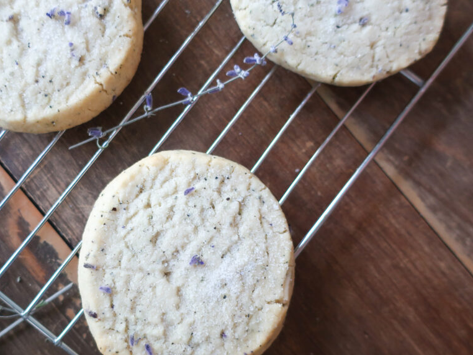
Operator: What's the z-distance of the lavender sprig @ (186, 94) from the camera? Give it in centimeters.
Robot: Roughly 16.7 centimetres.
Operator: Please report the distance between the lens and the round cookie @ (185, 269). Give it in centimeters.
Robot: I'd say 16.0 centimetres.
